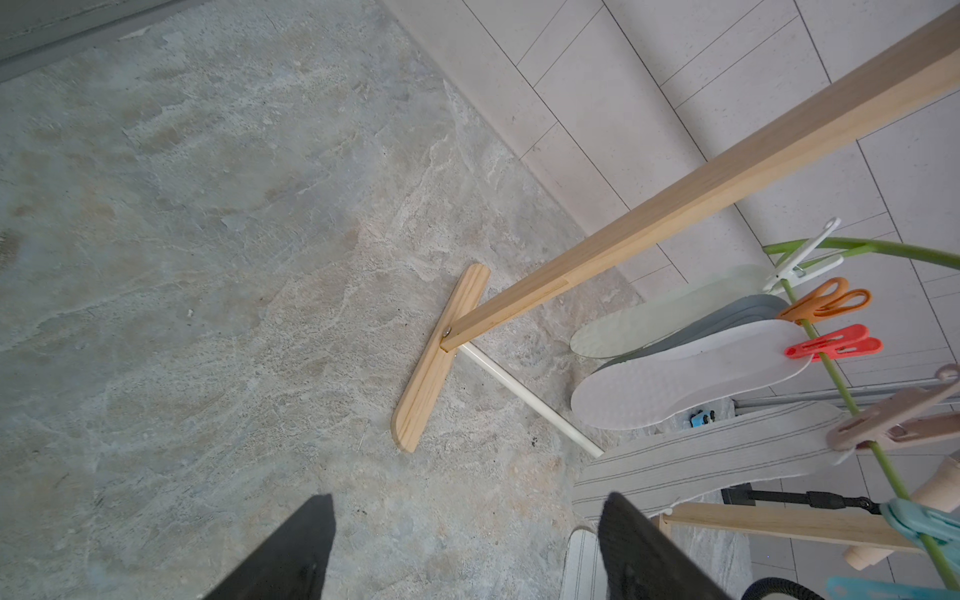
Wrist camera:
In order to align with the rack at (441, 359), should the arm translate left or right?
left
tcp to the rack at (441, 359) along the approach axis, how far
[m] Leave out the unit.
0.223
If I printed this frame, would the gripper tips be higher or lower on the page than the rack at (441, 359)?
lower
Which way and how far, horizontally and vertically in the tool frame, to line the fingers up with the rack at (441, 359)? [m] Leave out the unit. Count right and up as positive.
(-0.025, -0.105)
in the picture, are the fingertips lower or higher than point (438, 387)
lower
